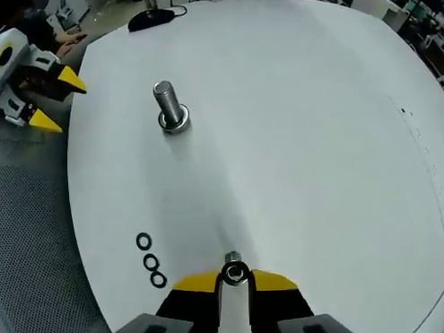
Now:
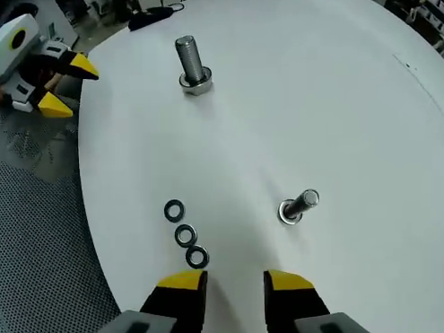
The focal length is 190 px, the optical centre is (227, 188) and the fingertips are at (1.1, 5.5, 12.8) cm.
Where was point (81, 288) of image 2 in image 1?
[69, 290]
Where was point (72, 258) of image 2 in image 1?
[61, 262]
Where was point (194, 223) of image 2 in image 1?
[158, 254]
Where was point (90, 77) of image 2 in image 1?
[78, 91]
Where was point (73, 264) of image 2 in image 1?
[62, 268]
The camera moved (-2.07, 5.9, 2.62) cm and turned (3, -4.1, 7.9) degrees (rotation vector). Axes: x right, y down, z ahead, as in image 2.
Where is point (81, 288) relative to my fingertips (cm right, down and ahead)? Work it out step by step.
In image 1: (69, 290)
Lens distortion: too large to triangulate
Estimated depth ~ 14.1 cm
Right of the camera ~ -16.3 cm
Down from the camera ~ 11.2 cm
Offset = (right, down, depth) - fingertips = (-16.3, 11.2, 14.1) - (1.1, 5.5, 12.8) = (-17.4, 5.7, 1.3) cm
Would closing now pinch that exact spot? no
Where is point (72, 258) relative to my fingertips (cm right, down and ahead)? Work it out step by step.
In image 1: (61, 262)
Lens distortion: too large to triangulate
Estimated depth ~ 15.0 cm
Right of the camera ~ -17.7 cm
Down from the camera ~ 8.0 cm
Offset = (right, down, depth) - fingertips = (-17.7, 8.0, 15.0) - (1.1, 5.5, 12.8) = (-18.8, 2.5, 2.2) cm
Would closing now pinch that exact spot? no
